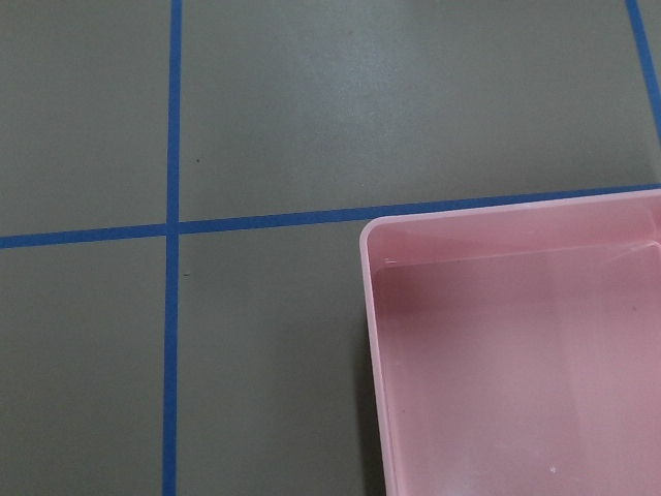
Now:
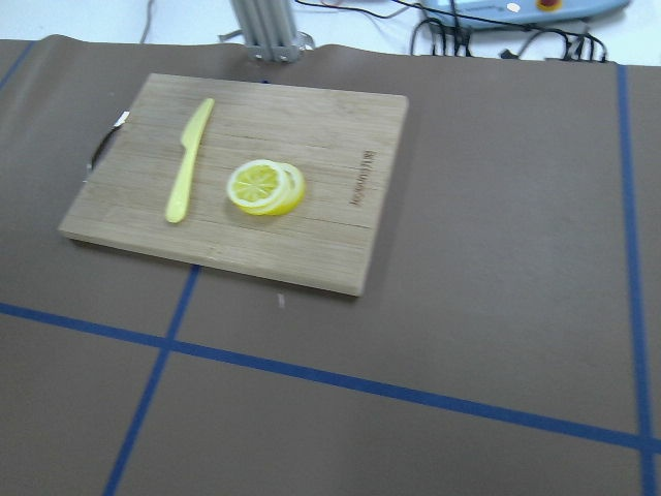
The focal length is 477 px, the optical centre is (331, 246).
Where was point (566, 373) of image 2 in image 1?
[112, 186]
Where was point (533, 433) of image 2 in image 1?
[83, 247]
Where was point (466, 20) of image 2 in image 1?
out of view
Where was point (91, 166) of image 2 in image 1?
out of view
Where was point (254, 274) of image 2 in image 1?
out of view
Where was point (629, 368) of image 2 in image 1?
[167, 167]
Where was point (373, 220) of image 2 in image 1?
out of view
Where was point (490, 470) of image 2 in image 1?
[45, 290]
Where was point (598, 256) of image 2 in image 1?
[145, 66]
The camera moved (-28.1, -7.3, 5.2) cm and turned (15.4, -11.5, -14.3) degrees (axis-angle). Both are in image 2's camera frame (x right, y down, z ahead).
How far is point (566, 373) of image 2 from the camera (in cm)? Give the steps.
Same point in image 1: (112, 186)
Lens distortion: small
Without the rotation = (112, 186) rotated by (-15.4, 11.5, 14.3) degrees = (225, 277)
Shift in x = 225 - 566 = -341 px
Pixels from centre = 225 - 331 = -106 px
Depth = (focal length * move right - pixels from centre * move ahead) / shift = (477 * (-28.1) - (-106) * 5.2) / (-341) = (-13403.7 - (-551.2)) / (-341) = -12852.5 / (-341) = 37.7 cm
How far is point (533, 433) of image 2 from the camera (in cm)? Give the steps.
Same point in image 1: (83, 247)
Lens distortion: small
Without the rotation = (83, 247) rotated by (-15.4, 11.5, 14.3) degrees = (182, 325)
Shift in x = 182 - 533 = -351 px
Pixels from centre = 182 - 331 = -149 px
Depth = (focal length * move right - pixels from centre * move ahead) / shift = (477 * (-28.1) - (-149) * 5.2) / (-351) = (-13403.7 - (-774.8)) / (-351) = -12628.9 / (-351) = 36.0 cm
